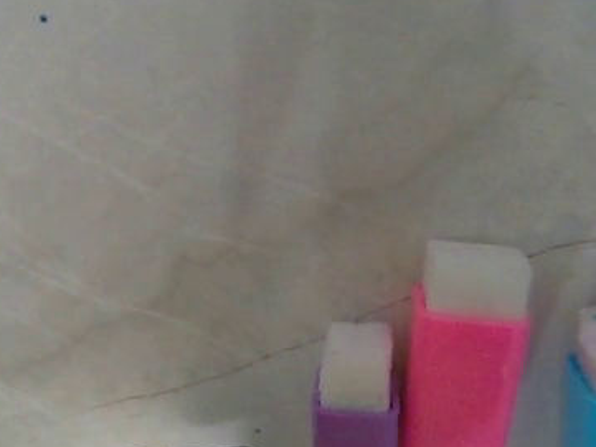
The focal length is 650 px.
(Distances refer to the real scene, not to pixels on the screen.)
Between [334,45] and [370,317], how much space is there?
0.120ft

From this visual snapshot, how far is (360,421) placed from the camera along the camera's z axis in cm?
8.4

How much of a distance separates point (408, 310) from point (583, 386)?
0.022 m

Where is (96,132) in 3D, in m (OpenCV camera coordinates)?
(-0.028, -0.013, 0.088)

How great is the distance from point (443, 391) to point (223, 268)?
33mm

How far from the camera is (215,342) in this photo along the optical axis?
0.095 meters

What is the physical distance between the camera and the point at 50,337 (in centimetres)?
9.8

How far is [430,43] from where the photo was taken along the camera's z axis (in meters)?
0.081

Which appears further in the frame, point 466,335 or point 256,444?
point 256,444

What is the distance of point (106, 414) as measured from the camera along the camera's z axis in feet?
0.333

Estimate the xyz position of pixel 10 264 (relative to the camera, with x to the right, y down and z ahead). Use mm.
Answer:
(-44, 6, 95)

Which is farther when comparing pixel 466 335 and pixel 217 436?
pixel 217 436

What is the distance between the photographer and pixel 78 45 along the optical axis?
0.084 meters

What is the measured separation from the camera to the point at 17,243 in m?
0.094

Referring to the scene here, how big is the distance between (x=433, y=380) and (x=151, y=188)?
0.147 feet

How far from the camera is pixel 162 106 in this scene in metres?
0.086

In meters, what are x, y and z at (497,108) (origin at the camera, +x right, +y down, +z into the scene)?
(0.023, -0.014, 0.082)

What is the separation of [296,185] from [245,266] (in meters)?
0.014

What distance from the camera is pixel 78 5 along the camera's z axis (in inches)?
3.26
